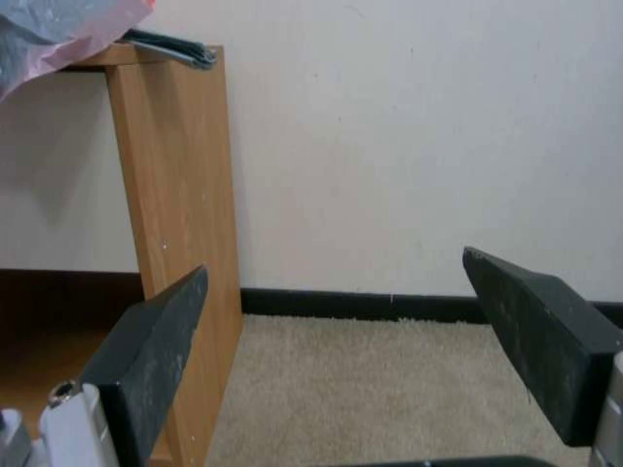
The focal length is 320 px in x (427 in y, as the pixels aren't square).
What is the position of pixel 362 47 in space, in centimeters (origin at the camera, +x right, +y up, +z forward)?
(10.0, 27.8, 62.3)

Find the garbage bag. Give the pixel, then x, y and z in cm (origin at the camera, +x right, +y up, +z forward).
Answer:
[59, 27], at (-20.6, 12.7, 25.4)

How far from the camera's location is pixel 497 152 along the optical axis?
69.3 cm

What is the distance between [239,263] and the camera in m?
0.763

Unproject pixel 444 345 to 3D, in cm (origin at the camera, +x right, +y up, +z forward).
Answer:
(30.5, -19.1, 72.1)

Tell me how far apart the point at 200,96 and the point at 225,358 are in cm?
36.4

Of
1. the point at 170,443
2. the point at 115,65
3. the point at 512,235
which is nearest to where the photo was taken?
the point at 115,65

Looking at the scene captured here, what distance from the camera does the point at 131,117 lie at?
29.9 centimetres

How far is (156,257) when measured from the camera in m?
0.352

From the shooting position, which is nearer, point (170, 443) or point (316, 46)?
point (170, 443)

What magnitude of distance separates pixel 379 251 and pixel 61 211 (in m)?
0.614

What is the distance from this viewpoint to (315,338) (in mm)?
720

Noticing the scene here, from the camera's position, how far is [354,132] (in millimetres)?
675

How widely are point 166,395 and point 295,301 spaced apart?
0.698 m

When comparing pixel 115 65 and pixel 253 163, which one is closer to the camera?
pixel 115 65

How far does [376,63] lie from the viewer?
63.3cm

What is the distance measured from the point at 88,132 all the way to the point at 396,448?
0.551 meters

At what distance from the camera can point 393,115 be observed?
0.666m
